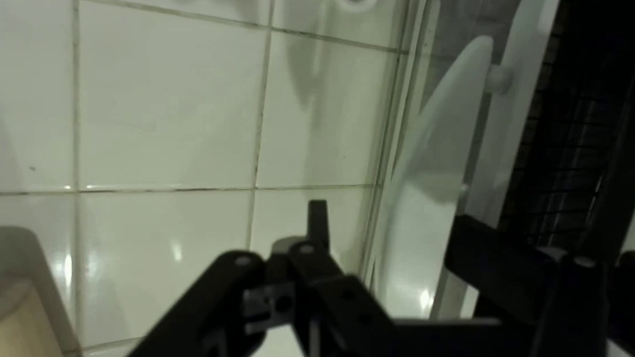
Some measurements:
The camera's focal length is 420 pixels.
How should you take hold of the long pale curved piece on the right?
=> Close the gripper gently around its curved bar and pull or push smoothly, without scraping the surface behind it.
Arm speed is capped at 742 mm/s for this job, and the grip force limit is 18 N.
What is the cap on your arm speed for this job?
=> My arm speed is capped at 742 mm/s.
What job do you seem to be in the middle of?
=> I seem to be reaching for a pale handle, perhaps to open or close what it's attached to.
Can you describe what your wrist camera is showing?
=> A black gripper is in front of shiny white square tiles, with a long pale curved handle-like piece and a dark opening with a wire grid on the right.
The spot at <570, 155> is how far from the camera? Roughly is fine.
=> 347 millimetres
